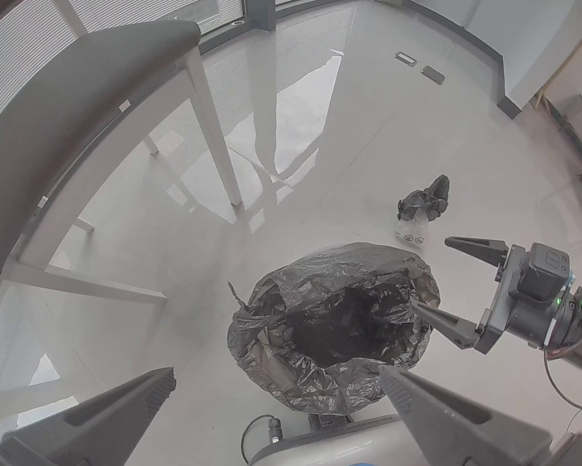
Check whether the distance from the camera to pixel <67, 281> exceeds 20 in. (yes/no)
no

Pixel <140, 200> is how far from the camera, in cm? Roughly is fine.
about 58 cm

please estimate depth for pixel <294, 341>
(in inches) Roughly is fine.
about 11 in

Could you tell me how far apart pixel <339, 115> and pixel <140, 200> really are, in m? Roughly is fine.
about 0.72 m

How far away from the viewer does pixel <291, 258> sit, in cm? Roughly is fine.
about 56 cm

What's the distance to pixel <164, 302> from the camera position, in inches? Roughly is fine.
about 19 in

